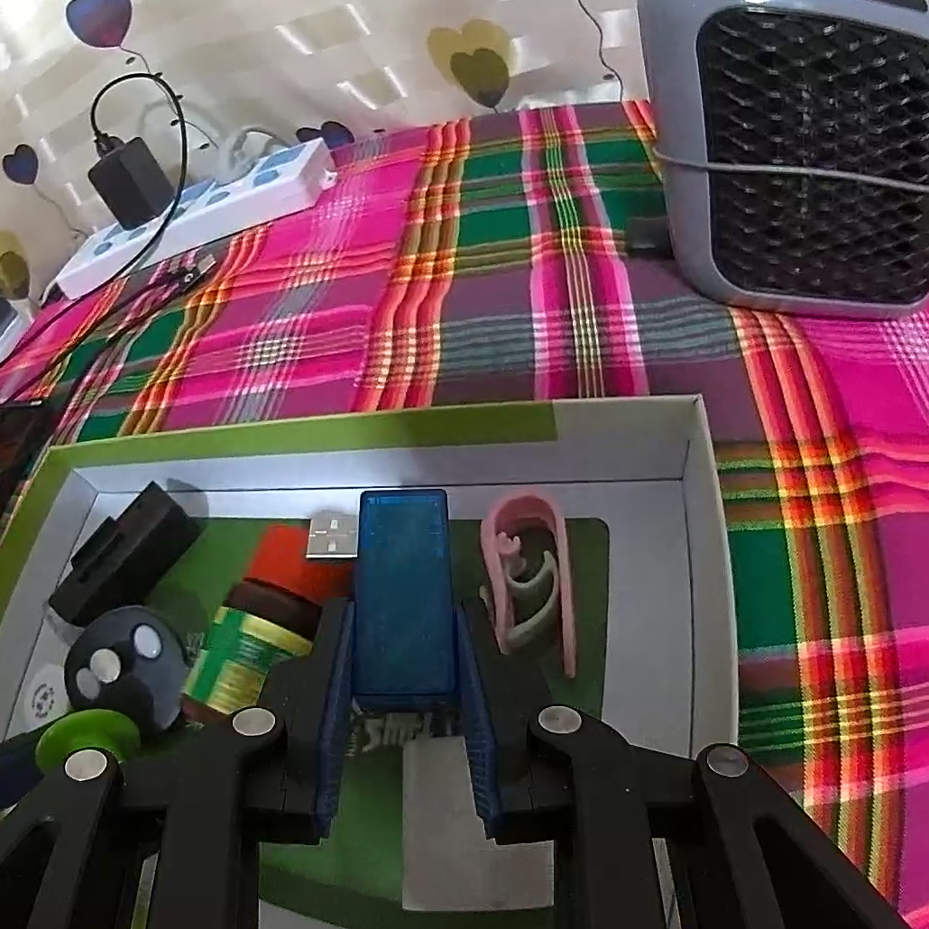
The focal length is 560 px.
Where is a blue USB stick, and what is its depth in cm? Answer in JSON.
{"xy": [404, 666], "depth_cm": 11.2}
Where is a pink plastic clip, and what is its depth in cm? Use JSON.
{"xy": [525, 510], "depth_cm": 13.7}
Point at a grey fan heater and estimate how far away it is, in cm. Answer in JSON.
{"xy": [815, 181], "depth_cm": 11.4}
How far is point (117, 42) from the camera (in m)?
0.304
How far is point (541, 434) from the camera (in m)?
0.140
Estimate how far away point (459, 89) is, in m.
0.338
